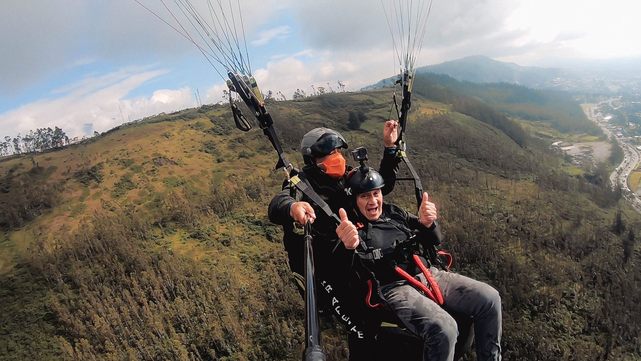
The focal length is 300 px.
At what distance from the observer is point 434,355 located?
2.98 metres

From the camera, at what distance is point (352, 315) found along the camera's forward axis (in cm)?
363

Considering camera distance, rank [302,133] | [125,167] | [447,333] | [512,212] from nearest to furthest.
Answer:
1. [447,333]
2. [125,167]
3. [512,212]
4. [302,133]

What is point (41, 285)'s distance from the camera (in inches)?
887

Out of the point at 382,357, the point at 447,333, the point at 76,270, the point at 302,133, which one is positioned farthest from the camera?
the point at 302,133

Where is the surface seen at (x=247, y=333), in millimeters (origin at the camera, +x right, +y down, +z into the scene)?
(-5003, 10428, 20578)

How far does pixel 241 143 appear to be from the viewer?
54906mm

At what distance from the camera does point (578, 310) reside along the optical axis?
1208 inches

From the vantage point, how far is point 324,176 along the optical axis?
4.25 metres

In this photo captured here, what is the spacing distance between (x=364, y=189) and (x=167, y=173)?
1705 inches

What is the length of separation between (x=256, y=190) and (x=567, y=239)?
43.6 metres

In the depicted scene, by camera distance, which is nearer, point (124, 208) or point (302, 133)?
point (124, 208)

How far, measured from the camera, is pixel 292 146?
179ft

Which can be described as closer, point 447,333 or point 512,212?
point 447,333

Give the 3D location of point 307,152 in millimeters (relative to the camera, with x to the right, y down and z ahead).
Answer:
(-187, -390, 4270)

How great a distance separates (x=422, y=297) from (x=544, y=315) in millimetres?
34547

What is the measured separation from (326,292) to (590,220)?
69.9 meters

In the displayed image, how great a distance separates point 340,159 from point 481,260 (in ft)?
124

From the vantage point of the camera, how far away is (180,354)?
17.7 metres

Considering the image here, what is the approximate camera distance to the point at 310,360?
156 centimetres

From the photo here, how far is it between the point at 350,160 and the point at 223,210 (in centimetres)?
2210

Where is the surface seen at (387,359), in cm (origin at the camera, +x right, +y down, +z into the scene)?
(81, 216, 363)

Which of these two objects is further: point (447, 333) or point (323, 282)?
point (323, 282)
